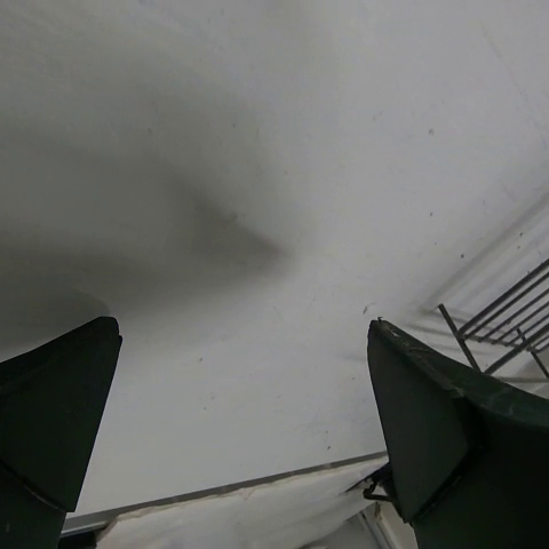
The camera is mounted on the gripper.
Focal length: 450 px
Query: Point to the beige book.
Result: There isn't a beige book in this view.
Query: Is there a rack in view? True or false?
Result: true
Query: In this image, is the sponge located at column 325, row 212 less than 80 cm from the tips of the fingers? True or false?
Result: This photo doesn't show any sponge.
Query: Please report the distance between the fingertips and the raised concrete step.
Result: There isn't a raised concrete step in this view.
